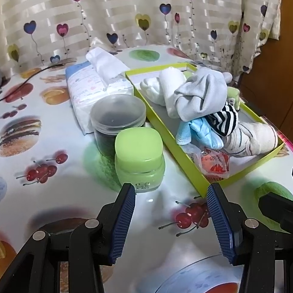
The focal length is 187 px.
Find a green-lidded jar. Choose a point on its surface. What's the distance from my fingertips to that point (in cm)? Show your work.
Where the fingertips would meet: pixel (169, 187), depth: about 13.1 cm
Green-lidded jar: pixel (139, 159), depth: about 16.8 cm
Forward = object depth - fingertip depth = 16.8 - 13.1 = 3.7 cm
Right of the fingertips: about -2.7 cm
Down from the fingertips: about -1.7 cm
Straight-line distance = sqrt(forward^2 + right^2 + down^2) = sqrt(3.7^2 + (-2.7)^2 + (-1.7)^2) = 4.9 cm
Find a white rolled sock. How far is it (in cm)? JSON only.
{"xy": [254, 136], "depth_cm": 22.6}
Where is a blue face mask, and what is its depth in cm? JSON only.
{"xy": [201, 135], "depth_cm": 20.9}
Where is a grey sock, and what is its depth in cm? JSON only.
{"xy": [201, 94], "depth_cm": 19.0}
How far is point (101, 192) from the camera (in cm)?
20.2
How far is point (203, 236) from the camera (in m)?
0.18
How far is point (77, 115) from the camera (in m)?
0.23
